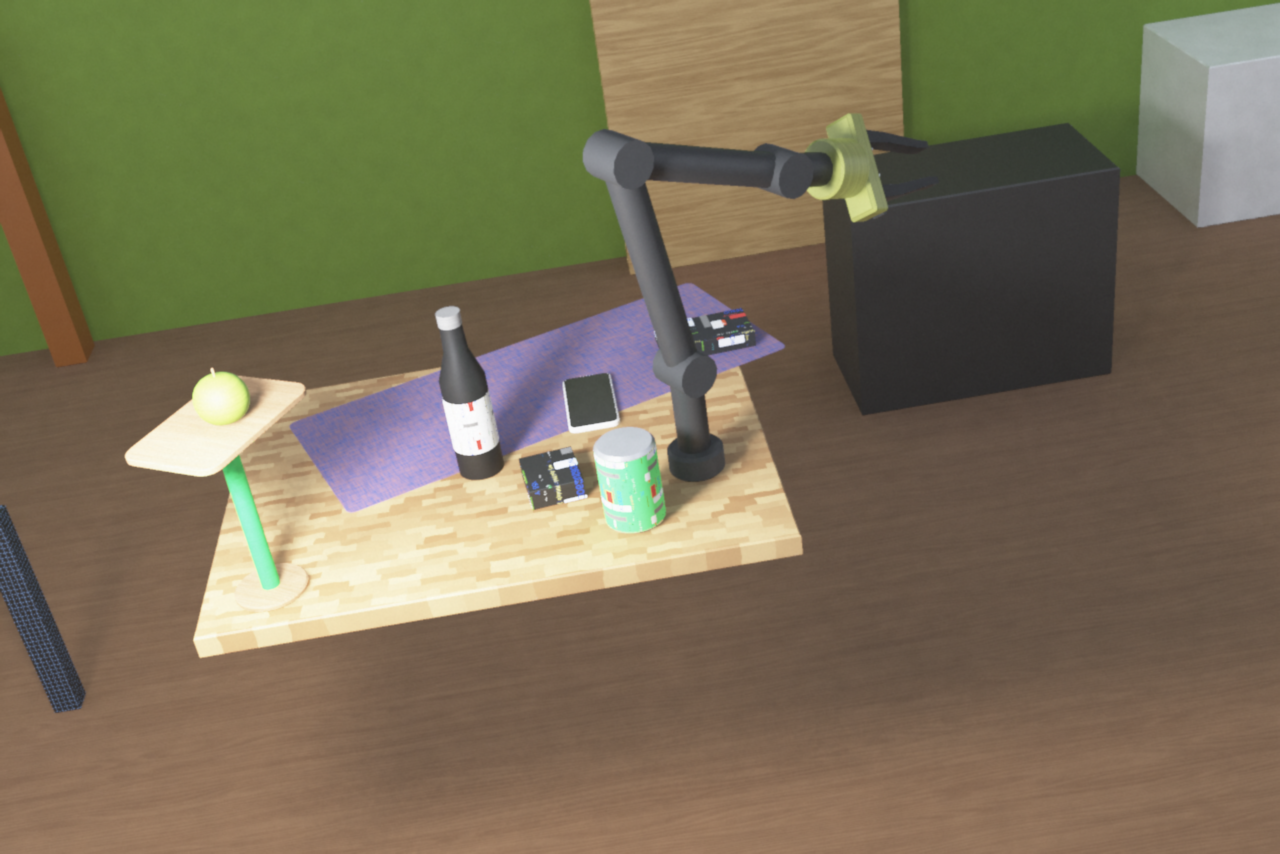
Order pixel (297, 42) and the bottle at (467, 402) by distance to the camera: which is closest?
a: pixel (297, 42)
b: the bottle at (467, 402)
b: the bottle at (467, 402)
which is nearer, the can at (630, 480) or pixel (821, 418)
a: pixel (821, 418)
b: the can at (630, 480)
b: the can at (630, 480)
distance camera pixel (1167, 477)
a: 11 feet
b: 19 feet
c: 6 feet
a: 11 feet
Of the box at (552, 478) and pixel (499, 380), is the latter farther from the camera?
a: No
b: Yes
b: Yes
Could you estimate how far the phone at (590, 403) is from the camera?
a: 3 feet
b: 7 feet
b: 7 feet
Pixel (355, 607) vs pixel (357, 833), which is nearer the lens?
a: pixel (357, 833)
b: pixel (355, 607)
b: pixel (355, 607)
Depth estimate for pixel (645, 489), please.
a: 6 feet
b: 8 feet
a: 6 feet
